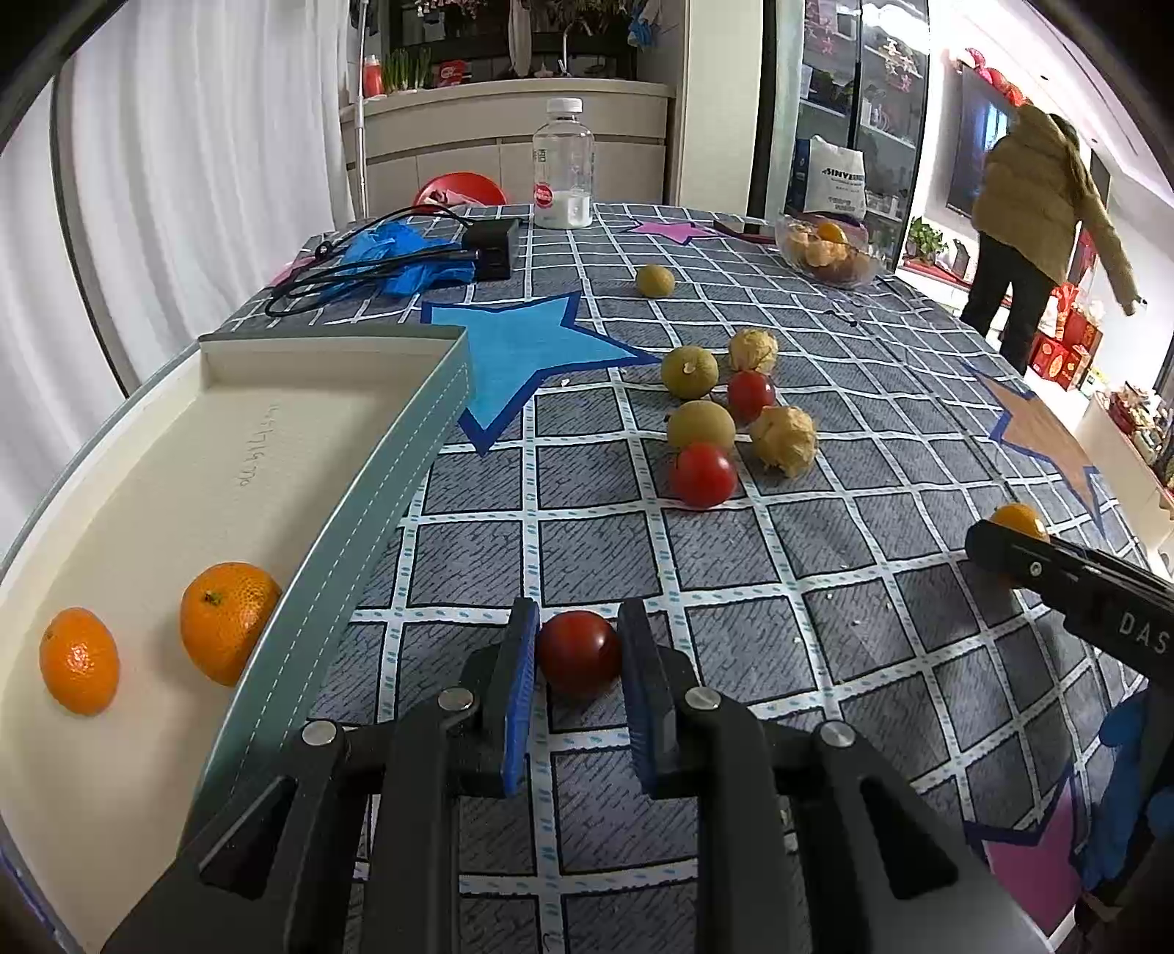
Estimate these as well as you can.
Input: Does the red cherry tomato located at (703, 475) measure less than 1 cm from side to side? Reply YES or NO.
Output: NO
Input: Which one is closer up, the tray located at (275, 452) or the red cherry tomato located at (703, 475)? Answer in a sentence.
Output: The red cherry tomato is closer to the camera.
